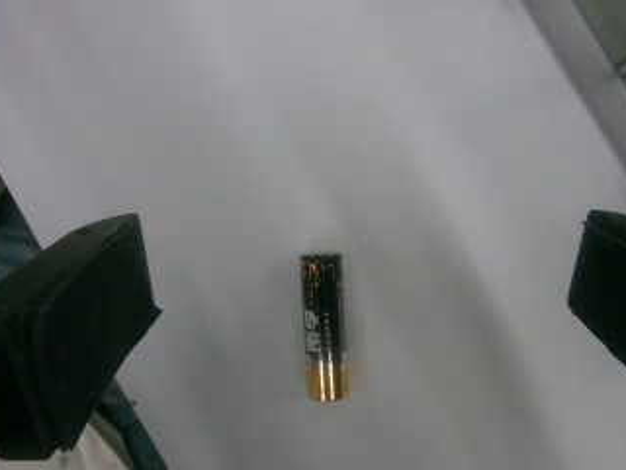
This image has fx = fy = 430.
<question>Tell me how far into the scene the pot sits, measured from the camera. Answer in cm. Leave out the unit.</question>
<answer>can't see any pot</answer>
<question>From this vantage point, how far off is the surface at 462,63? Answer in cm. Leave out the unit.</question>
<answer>14.3</answer>
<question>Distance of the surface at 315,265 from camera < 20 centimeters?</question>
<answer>yes</answer>
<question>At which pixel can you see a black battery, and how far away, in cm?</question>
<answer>323,328, 13.9 centimeters</answer>
